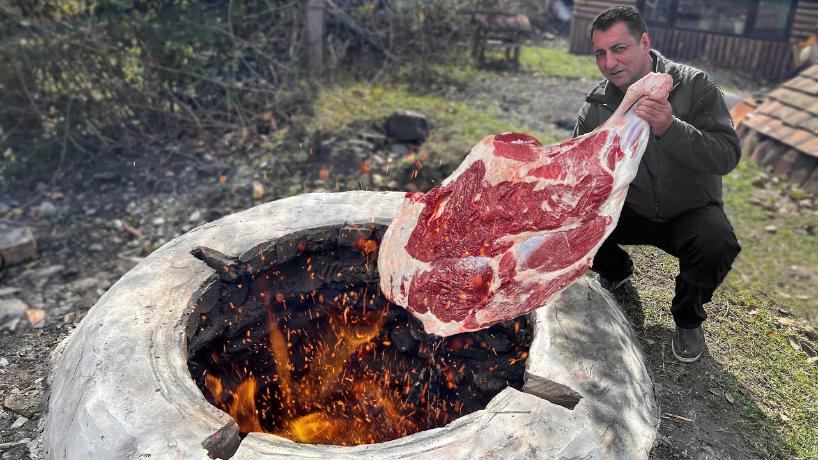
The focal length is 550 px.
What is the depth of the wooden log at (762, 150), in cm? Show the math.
Edge pixels: (769, 138), (753, 161)
Actual size ≈ 31.4 cm
Size in the image = √((769 − 753)² + (161 − 138)²) = 28 px
Distance = focal length × actual size / size in the image = 550 × 31.4 / 28 = 616.8 cm
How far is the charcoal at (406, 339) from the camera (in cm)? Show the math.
Edge pixels: (394, 327), (412, 351)
Actual size ≈ 14.7 cm
Size in the image = √((412 − 394)² + (351 − 327)²) = 30 px
Distance = focal length × actual size / size in the image = 550 × 14.7 / 30 = 269.5 cm
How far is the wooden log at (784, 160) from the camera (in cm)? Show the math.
Edge pixels: (796, 150), (779, 174)
Actual size ≈ 31.0 cm
Size in the image = √((796 − 779)² + (174 − 150)²) = 29 px
Distance = focal length × actual size / size in the image = 550 × 31.0 / 29 = 587.9 cm
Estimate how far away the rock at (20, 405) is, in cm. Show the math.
Edge pixels: (3, 403), (41, 403)
Actual size ≈ 18.4 cm
Size in the image = 41 − 3 = 38 px
Distance = focal length × actual size / size in the image = 550 × 18.4 / 38 = 266.3 cm
